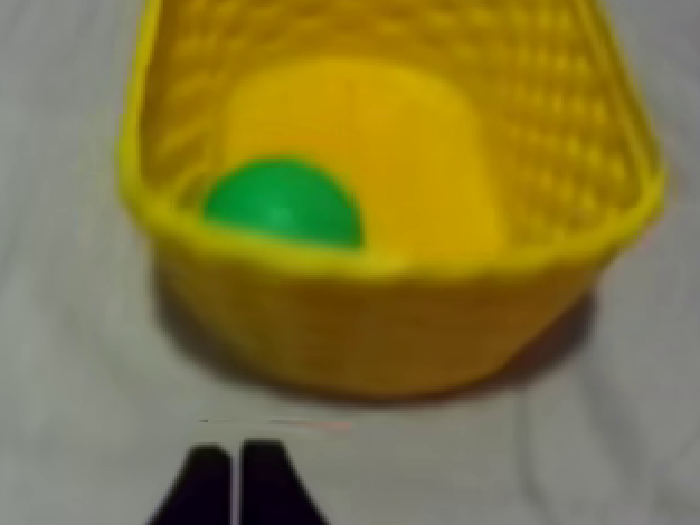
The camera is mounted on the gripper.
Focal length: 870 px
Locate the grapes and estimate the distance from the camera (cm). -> I can't see the grapes here.
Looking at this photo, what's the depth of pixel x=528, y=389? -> It's about 34.7cm away.
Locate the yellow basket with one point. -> x=430, y=331
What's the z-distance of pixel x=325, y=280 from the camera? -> 24.7cm.
